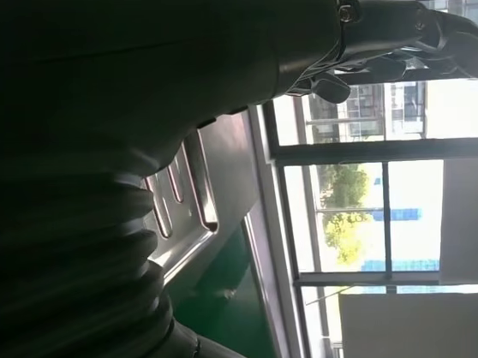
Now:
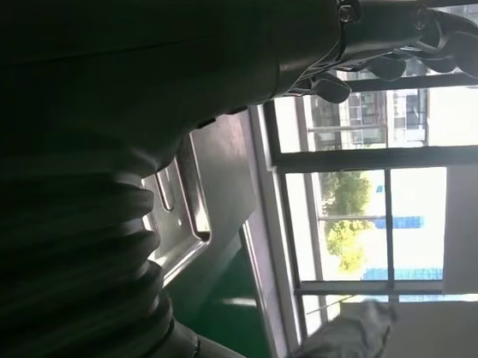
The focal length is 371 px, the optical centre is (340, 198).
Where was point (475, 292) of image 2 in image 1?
[472, 282]
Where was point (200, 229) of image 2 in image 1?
[208, 219]
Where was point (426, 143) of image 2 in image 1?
[424, 135]
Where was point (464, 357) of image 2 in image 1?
[461, 346]
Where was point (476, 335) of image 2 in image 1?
[472, 325]
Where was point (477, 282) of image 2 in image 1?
[473, 273]
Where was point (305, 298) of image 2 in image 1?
[304, 289]
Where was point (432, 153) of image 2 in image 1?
[429, 146]
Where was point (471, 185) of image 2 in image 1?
[468, 177]
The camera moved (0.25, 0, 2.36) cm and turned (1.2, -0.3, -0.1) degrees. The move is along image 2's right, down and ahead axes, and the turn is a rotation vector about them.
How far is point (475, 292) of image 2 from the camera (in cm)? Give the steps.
In image 1: (472, 282)
Lens distortion: small
With the camera's turn undone = (472, 282) rotated by (-1.2, 0.3, 0.1) degrees = (475, 291)
Shift in y = 291 - 292 = -1 px, too small to triangulate
Depth by eye ≈ 304.5 cm
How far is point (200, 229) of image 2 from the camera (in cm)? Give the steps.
In image 1: (208, 219)
Lens distortion: small
With the camera's turn undone = (208, 219) rotated by (-1.2, 0.3, 0.1) degrees = (210, 227)
Shift in x = 210 - 200 = 10 px
Pixels from centre = 210 - 340 = -130 px
Depth = (focal length × move right - pixels from centre × move ahead) / shift = (371 × 0.25 - (-130) × 2.36) / 10 = (92.75 - (-306.8)) / 10 = 399.55 / 10 = 40.0 cm
